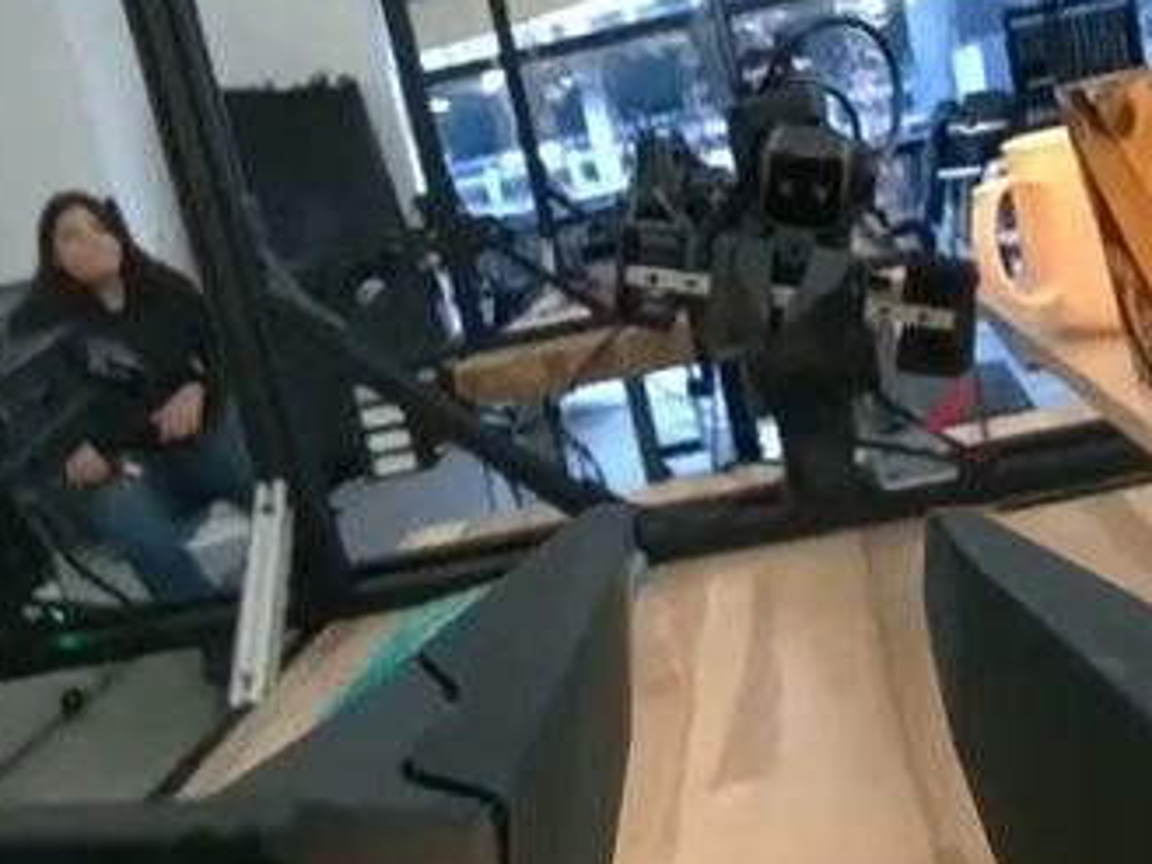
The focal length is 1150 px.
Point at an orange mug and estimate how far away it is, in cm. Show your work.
Pixel: (1066, 292)
Opposite edges: (1012, 140), (1056, 324)
Apparent size = √((1056 - 1012)² + (324 - 140)²) = 189 px
Physical size ≈ 8.4 cm
Depth = focal length × physical size / apparent size = 1150 × 8.4 / 189 = 51.1 cm
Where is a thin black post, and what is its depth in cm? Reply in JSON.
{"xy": [201, 155], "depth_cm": 74.1}
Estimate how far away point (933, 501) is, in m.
0.754
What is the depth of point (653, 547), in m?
0.771
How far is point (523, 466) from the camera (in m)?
0.762
